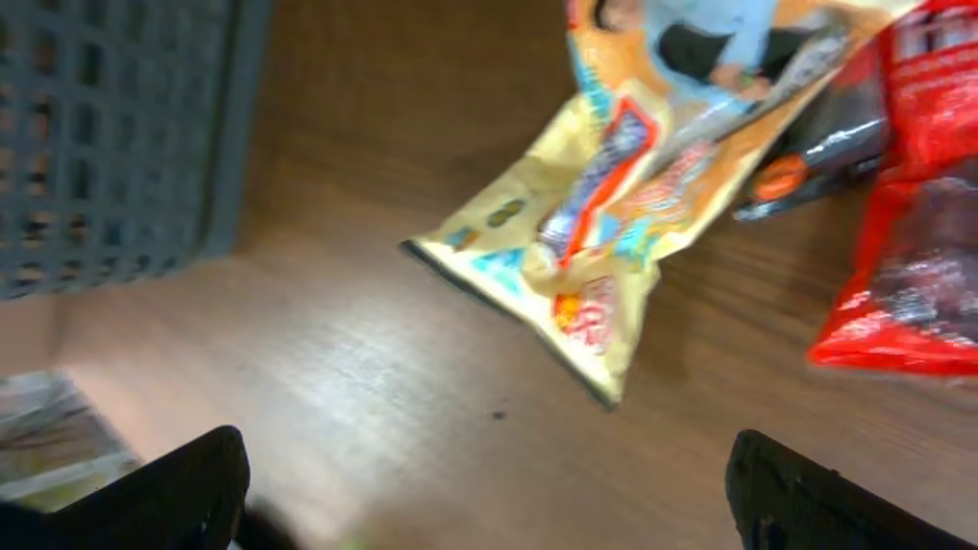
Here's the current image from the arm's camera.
**Q: lateral offset of the red snack bag seen at (x=917, y=229) from the end effector's fingertips. In cm, please.**
15.7 centimeters to the right.

**For alignment with the dark packet seen at (x=809, y=153), would you move the gripper left or right?**
Right.

**Relative to the gripper, how far over to the left or right is the yellow bag seen at (x=642, y=182)? In cm, please.**
6.3 centimeters to the right.

**teleop check: sideways distance from claw to the grey grid seen at (x=124, y=138)? In cm, please.**
25.5 centimeters to the left.

**How far does the arm still need to advance before the fingertips are even with the grey grid seen at (x=124, y=138)? In cm, please.**
27.9 centimeters.

